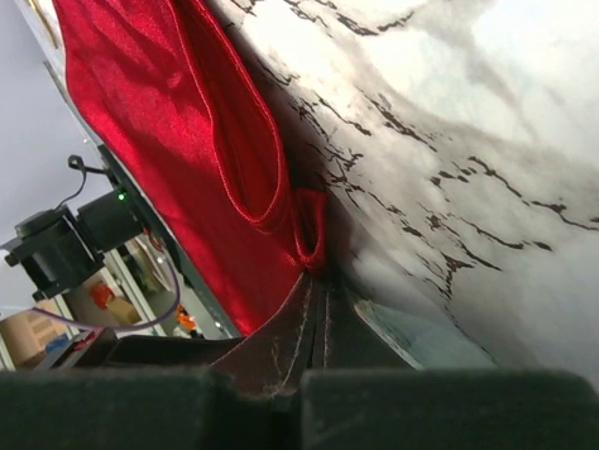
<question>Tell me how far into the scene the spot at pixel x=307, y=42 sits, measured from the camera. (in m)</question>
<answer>Roughly 0.092 meters.</answer>
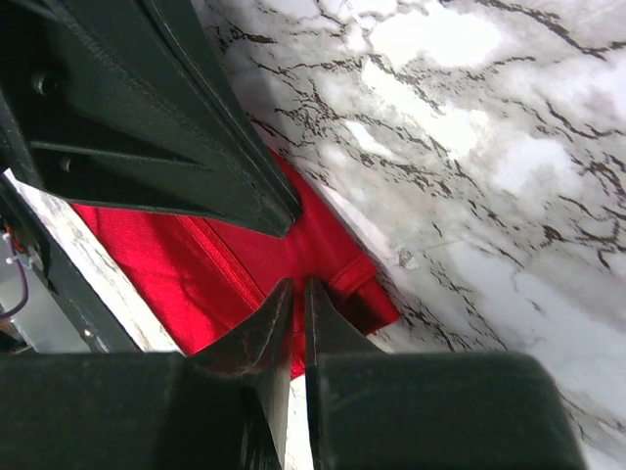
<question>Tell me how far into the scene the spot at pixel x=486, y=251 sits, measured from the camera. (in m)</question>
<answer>Roughly 0.106 meters.</answer>
